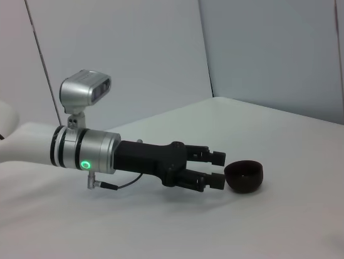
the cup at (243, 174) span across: 4.8 centimetres
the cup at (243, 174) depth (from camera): 52.7 centimetres
